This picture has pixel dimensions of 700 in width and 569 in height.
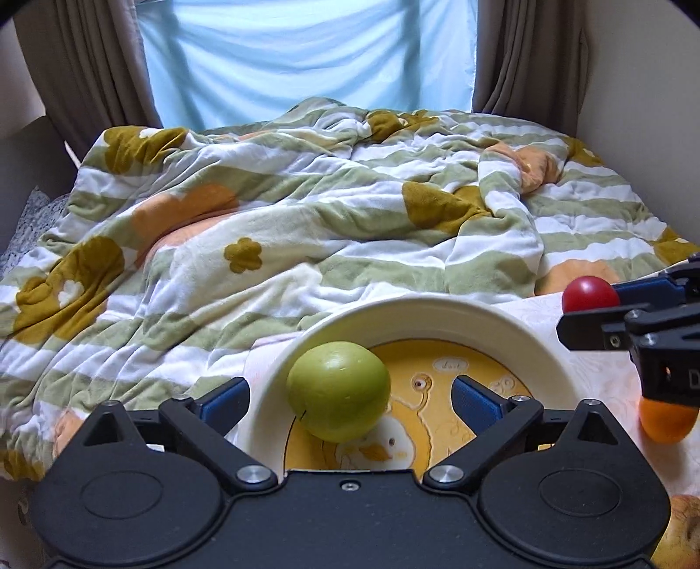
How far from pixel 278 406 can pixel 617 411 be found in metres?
0.234

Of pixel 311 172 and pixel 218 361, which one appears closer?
pixel 218 361

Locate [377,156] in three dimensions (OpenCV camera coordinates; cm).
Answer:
(7.1, -38.2, 77.2)

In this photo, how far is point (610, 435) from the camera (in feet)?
0.215

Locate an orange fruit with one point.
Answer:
[666,421]

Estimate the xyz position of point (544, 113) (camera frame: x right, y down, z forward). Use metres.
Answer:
(0.810, -0.802, 1.001)

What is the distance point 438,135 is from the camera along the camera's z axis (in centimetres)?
78.5

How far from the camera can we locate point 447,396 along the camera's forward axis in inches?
7.36

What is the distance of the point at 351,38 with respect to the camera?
0.910 metres

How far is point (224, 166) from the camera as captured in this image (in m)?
0.587

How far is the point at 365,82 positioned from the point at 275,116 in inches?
15.02

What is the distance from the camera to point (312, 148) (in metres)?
0.677

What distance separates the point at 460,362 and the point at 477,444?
13.3 centimetres

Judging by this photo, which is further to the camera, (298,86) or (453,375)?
(298,86)

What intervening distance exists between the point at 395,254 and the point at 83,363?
0.588 metres

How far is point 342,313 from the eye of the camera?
19.5cm

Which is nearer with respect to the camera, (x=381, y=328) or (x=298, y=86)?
(x=381, y=328)

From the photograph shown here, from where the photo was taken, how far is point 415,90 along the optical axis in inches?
43.20

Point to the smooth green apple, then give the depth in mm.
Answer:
(338, 389), 145 mm
